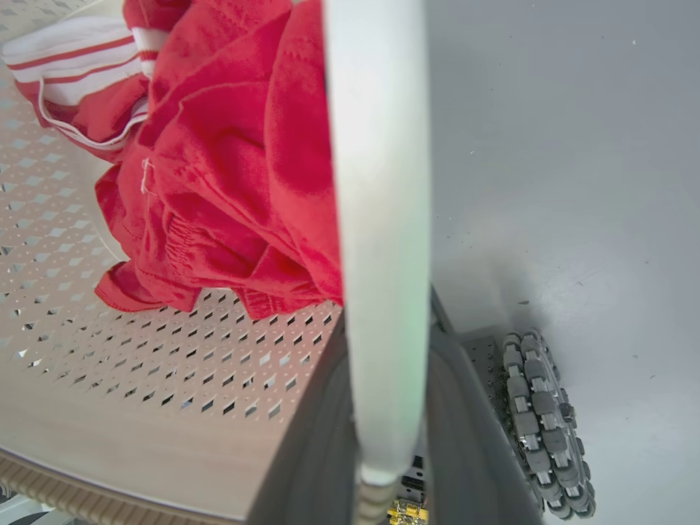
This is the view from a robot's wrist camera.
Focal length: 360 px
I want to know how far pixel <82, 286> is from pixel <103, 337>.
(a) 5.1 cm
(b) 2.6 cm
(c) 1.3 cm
(a) 5.1 cm
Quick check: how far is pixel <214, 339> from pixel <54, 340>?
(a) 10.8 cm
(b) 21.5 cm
(a) 10.8 cm
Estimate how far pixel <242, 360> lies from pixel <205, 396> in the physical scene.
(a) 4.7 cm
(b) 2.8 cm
(b) 2.8 cm
